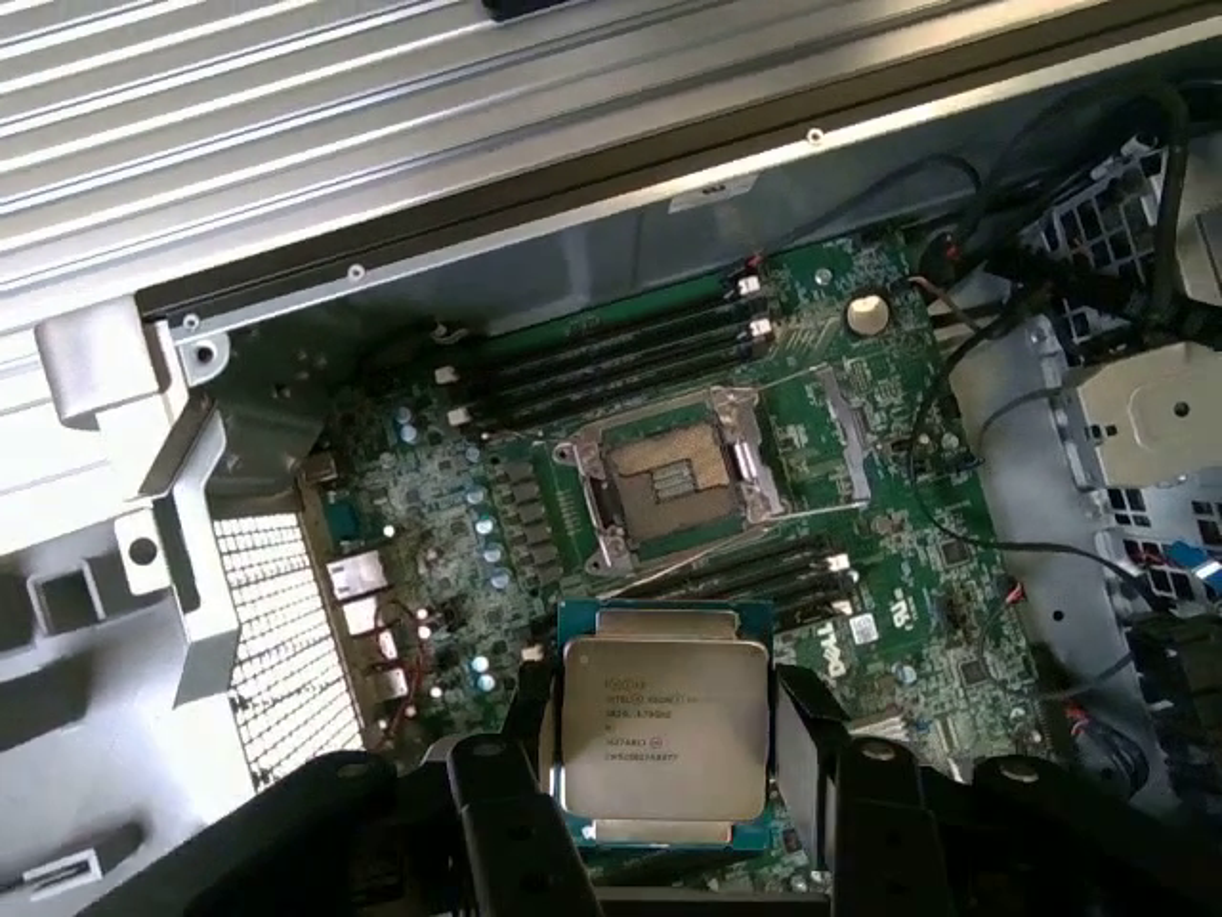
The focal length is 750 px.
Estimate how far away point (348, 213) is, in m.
0.390
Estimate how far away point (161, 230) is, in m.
0.388
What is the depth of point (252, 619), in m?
0.249
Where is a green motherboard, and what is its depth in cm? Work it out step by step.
Pixel: (464, 459)
Opposite edges: (429, 630), (978, 487)
Apparent size = sqrt((978 - 429)^2 + (630 - 487)^2) = 567 px
Actual size ≈ 27.8 cm
Depth = focal length * actual size / apparent size = 750 * 27.8 / 567 = 36.8 cm
